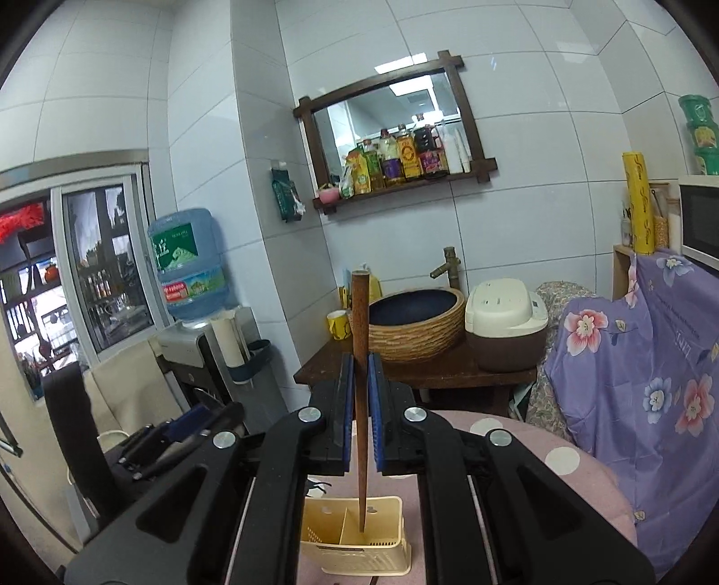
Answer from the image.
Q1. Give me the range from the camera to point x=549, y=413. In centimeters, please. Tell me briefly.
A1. Close to 59.6 cm.

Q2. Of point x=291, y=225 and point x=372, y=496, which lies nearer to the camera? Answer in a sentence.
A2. That would be point x=372, y=496.

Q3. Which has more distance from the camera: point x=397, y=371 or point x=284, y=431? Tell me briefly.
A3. Point x=397, y=371, by depth.

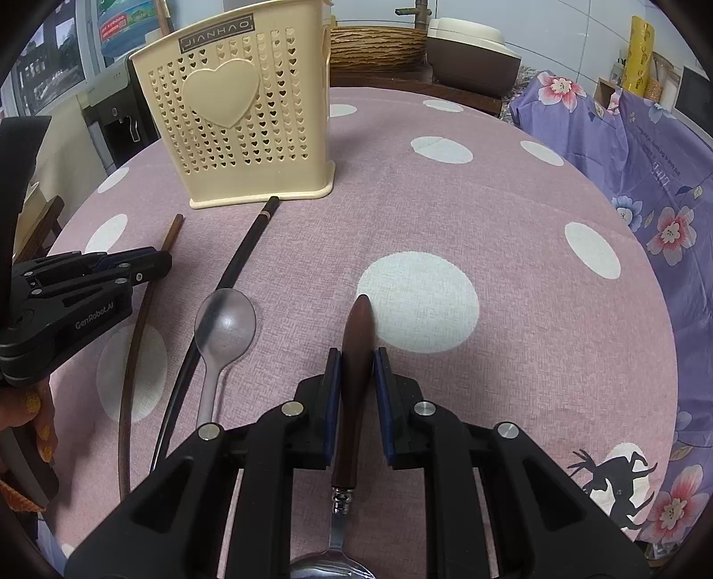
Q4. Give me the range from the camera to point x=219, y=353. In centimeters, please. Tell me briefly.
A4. Close to 12.7 cm.

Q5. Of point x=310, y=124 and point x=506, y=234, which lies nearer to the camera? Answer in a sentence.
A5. That would be point x=310, y=124.

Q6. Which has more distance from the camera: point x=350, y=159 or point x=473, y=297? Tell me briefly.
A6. Point x=350, y=159, by depth.

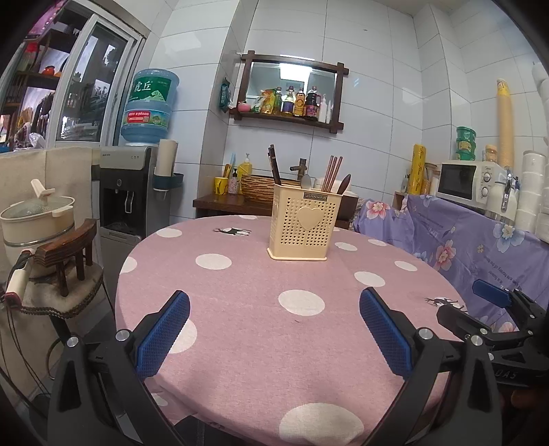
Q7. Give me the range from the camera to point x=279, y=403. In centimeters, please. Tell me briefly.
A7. Close to 13.9 cm.

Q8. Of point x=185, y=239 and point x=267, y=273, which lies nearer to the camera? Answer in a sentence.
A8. That would be point x=267, y=273.

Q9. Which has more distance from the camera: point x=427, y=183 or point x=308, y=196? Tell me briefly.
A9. Point x=427, y=183, by depth.

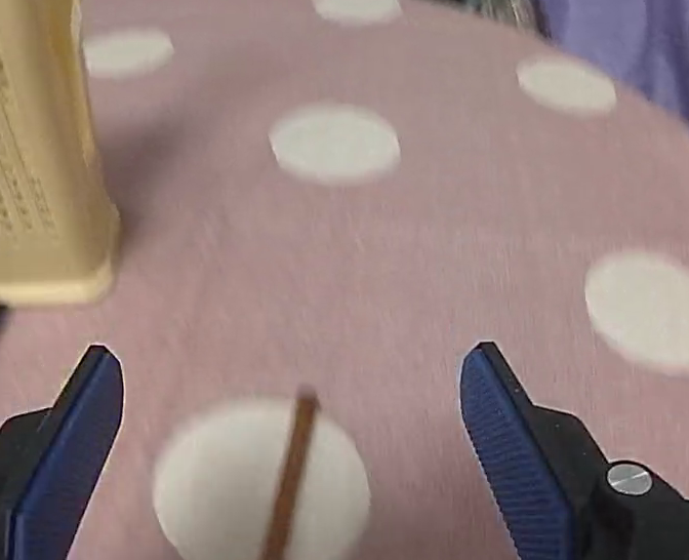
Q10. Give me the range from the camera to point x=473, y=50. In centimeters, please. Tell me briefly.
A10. Close to 43.4 cm.

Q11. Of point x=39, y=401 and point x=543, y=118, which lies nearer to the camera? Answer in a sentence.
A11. That would be point x=39, y=401.

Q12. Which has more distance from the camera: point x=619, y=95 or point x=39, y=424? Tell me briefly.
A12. Point x=619, y=95, by depth.

